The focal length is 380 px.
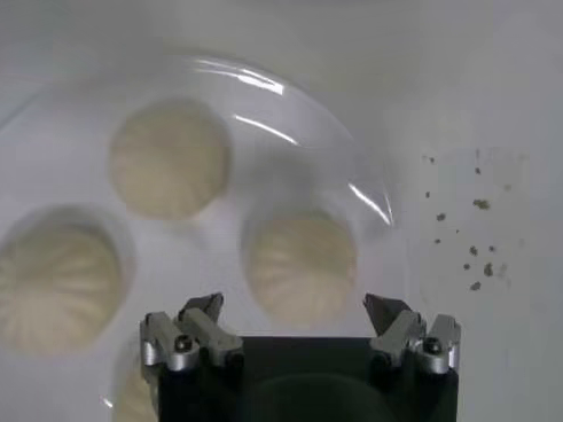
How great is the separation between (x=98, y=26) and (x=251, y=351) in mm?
278

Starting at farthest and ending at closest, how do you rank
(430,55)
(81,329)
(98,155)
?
(430,55) → (98,155) → (81,329)

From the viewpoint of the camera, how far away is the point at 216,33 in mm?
305

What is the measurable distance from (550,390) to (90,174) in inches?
16.02

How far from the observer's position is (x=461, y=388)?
0.991 ft

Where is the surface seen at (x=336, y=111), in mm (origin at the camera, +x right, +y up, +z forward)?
(46, 82, 313)

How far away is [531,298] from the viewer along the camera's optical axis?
32.1 cm

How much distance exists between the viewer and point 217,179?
0.287 metres

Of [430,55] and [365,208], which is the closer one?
[365,208]

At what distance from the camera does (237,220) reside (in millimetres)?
287

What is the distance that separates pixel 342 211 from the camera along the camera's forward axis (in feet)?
0.974

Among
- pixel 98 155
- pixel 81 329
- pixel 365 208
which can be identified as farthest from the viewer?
pixel 365 208

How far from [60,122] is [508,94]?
1.221ft

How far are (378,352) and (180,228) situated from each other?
0.587ft

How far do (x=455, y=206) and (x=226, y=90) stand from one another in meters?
0.212

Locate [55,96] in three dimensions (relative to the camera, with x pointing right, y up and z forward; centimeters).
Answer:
(-15.5, 7.8, 25.4)

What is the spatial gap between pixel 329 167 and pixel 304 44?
4.36 inches

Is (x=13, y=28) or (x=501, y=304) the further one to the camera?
(x=501, y=304)

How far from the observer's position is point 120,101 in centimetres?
26.8

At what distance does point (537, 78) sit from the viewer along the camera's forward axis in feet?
1.142

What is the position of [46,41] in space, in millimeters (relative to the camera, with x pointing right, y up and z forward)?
(-181, 130, 284)

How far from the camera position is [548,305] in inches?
12.69
